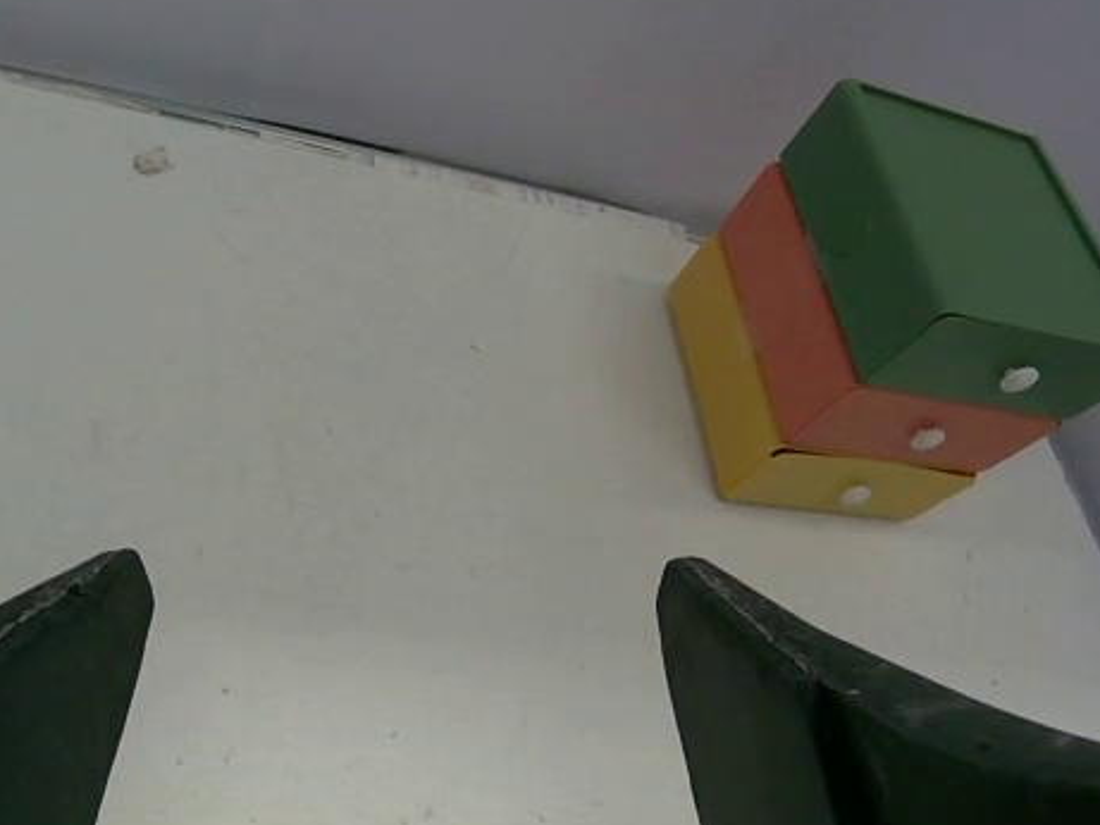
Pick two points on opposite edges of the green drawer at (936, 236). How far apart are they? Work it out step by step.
Physical size ≈ 25.2 cm
Edge pixels: (844, 81), (1041, 413)
Size in pixels = √((1041 - 844)² + (413 - 81)²) = 386 px
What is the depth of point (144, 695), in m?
0.480
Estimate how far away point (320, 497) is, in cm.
57.7
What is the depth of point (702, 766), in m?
0.127
